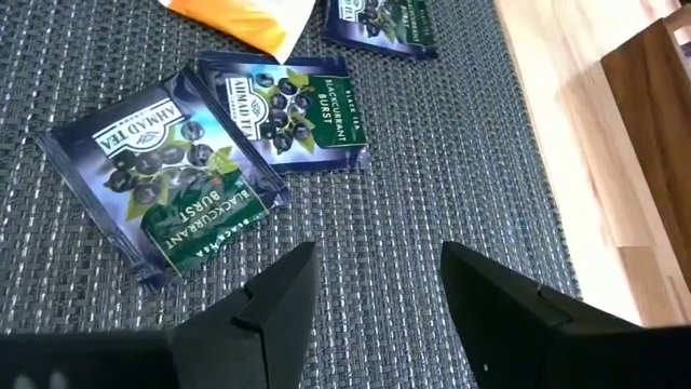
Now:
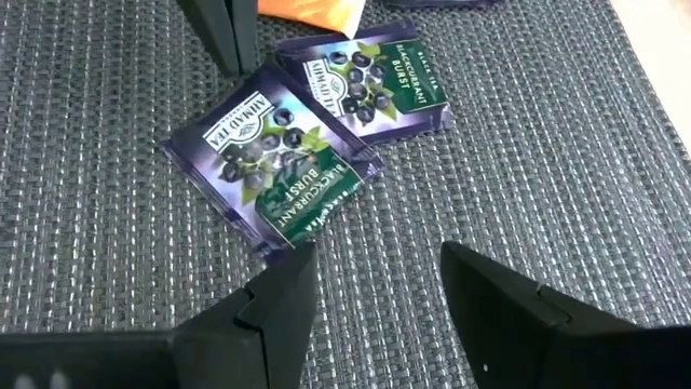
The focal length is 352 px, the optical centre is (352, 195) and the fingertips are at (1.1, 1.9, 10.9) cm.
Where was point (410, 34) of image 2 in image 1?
[342, 71]
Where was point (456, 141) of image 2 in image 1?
[369, 182]
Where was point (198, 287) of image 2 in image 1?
[49, 310]
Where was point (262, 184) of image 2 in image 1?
[155, 199]
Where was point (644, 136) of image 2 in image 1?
[531, 203]
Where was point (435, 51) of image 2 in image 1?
[363, 92]
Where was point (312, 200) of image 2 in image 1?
[208, 224]
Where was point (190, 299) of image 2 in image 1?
[35, 323]
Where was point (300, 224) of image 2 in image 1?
[191, 248]
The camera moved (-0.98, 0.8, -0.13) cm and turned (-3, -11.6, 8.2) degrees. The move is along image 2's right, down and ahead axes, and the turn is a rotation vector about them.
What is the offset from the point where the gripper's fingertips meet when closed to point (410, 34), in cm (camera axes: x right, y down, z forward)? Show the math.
In image 1: (342, 71)
Lens distortion: small, but the point shifts too little to triangulate reliably
Estimated depth ≈ 19.6 cm
Right of the camera = (x − centre x) × depth / focal length = (410 − 352) × 19.6 / 352 = 3.2 cm
Down from the camera = (y − centre y) × depth / focal length = (34 − 195) × 19.6 / 352 = -9.0 cm
Offset = (right, down, depth) − fingertips = (3.2, -9.0, 19.6) − (1.1, 1.9, 10.9) = (2.1, -10.9, 8.7) cm
Would closing now pinch that exact spot? no
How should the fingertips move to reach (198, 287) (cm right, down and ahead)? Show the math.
In image 1: (49, 310)
Lens distortion: small, but the point shifts too little to triangulate reliably
Estimated depth ≈ 14.1 cm
Right of the camera ≈ -6.3 cm
Down from the camera ≈ 3.8 cm
Offset = (right, down, depth) − fingertips = (-6.3, 3.8, 14.1) − (1.1, 1.9, 10.9) = (-7.4, 1.9, 3.2) cm
Would closing now pinch that exact spot? no
